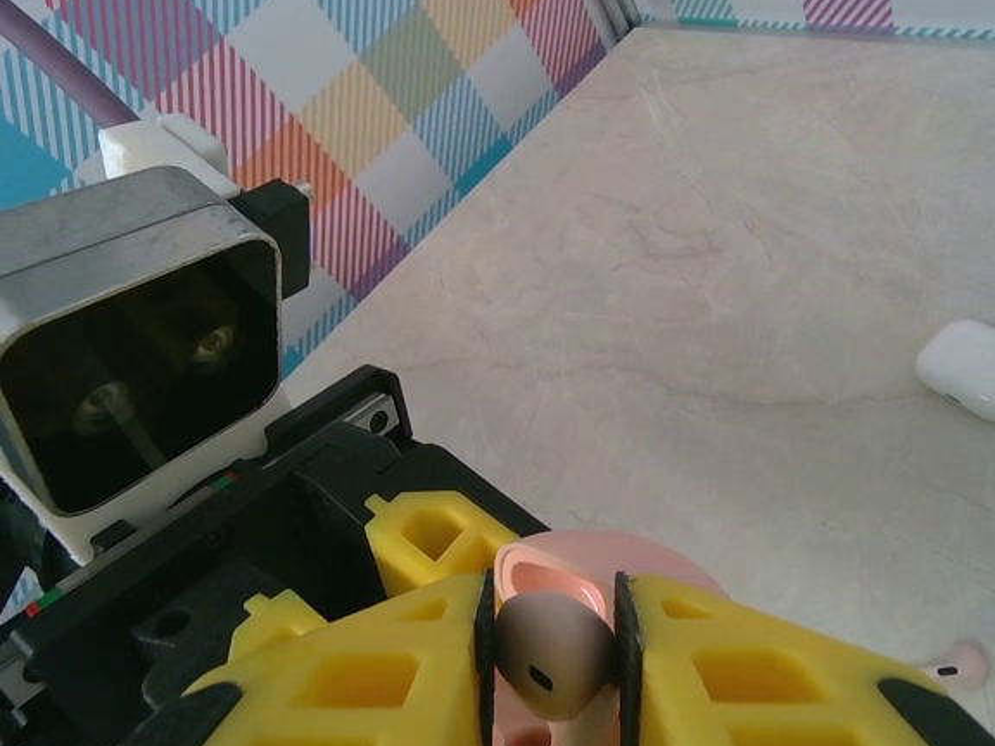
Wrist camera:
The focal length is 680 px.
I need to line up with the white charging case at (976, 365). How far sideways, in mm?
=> right by 221 millimetres
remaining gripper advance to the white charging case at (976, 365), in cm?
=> 24.4 centimetres
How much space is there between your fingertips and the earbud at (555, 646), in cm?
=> 0.6 centimetres
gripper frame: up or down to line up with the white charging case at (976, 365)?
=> down
